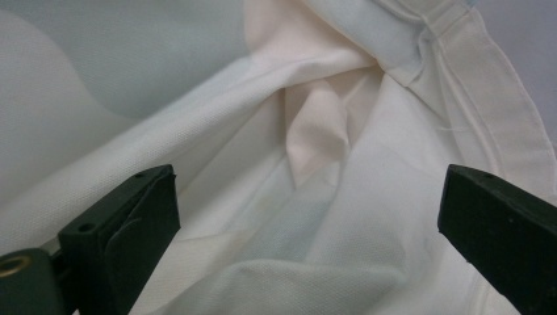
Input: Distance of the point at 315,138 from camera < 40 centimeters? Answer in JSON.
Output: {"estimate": true}
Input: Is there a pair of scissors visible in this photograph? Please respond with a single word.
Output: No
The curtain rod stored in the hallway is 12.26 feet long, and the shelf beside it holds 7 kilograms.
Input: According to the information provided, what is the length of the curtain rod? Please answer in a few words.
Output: 12.26 feet
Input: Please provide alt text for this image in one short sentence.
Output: A close-up view of rumpled, pale fabric between two dark gripper fingers.
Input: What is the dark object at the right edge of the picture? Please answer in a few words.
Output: A gripper finger
